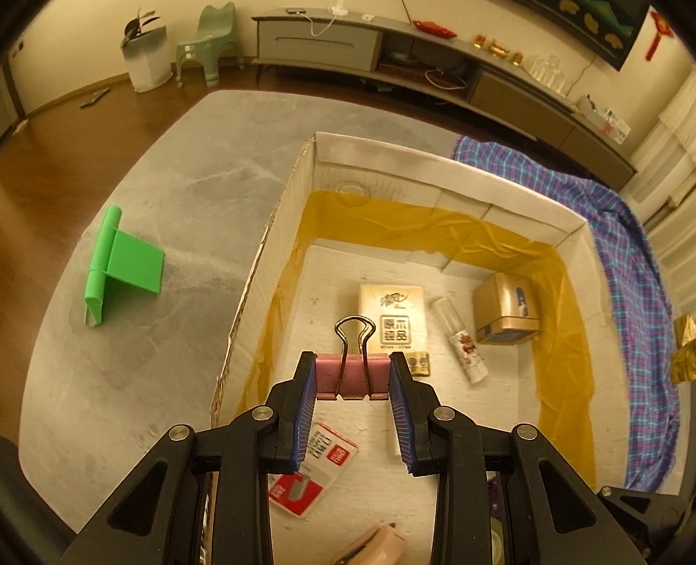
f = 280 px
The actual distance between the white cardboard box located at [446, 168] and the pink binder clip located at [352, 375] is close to 0.134 m.
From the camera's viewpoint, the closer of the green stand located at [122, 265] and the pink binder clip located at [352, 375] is the pink binder clip.
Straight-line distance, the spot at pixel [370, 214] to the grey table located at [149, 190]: 0.277 m.
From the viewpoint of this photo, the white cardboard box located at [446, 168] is 0.159 m away.
